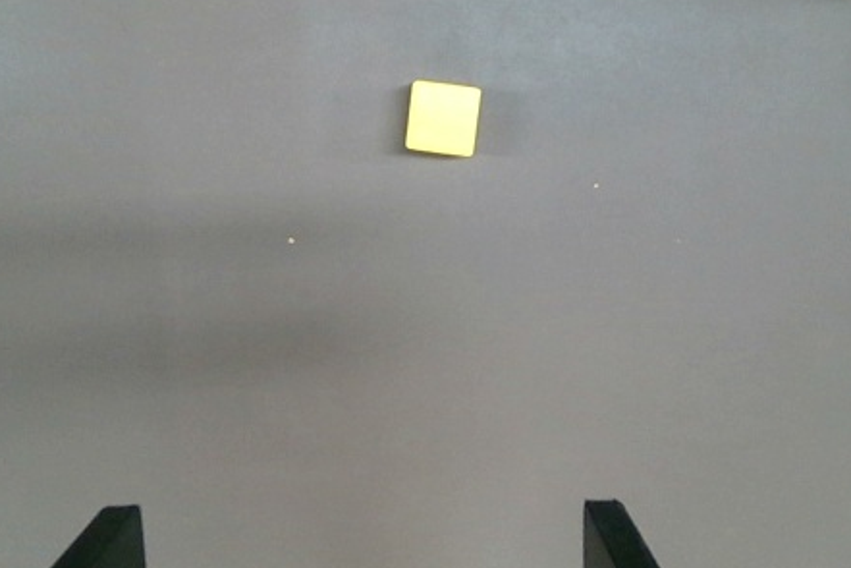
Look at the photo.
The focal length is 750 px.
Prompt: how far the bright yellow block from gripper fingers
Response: 0.409m

